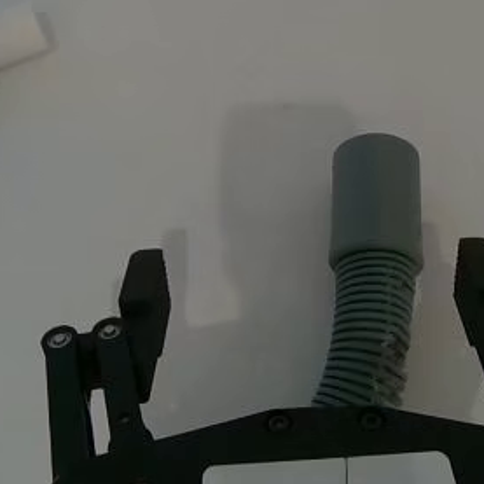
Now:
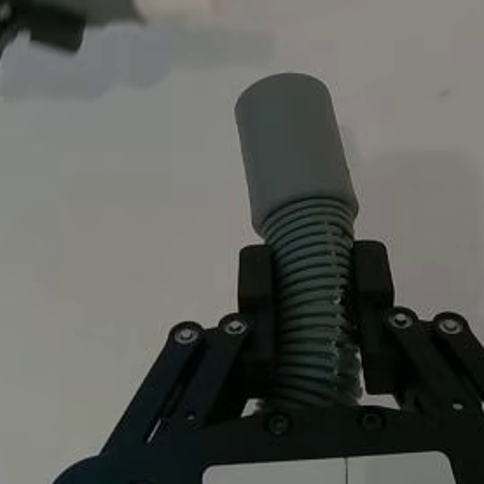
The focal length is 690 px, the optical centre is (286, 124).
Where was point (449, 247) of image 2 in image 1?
[453, 133]
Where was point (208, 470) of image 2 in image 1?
on the gripper
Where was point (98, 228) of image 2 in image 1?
[18, 217]
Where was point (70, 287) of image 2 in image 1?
[1, 300]
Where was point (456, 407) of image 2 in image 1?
on the gripper
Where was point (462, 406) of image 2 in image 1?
on the gripper
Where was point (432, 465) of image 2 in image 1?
on the gripper
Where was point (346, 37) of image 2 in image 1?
out of view
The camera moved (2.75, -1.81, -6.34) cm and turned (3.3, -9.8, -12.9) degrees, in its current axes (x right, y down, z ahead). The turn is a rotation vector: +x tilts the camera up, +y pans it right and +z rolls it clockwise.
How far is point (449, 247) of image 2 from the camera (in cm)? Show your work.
In image 1: (453, 133)
Lens distortion: small
With the camera's turn undone = (453, 133) rotated by (-3.3, 9.8, 12.9) degrees = (573, 228)
Disparity in x = 573 - 449 = 124 px
Pixels from centre = 573 - 286 = 287 px
Depth = (focal length * move right - pixels from centre * move ahead) / disparity = (690 * 2.75 - 287 * (-6.34)) / 124 = (1897.5 - (-1819.58)) / 124 = 3717.08 / 124 = 30.0 cm
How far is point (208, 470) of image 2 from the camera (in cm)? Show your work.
In image 1: it moves with the camera, so can't triangulate
Estimated depth ≈ 10.5 cm
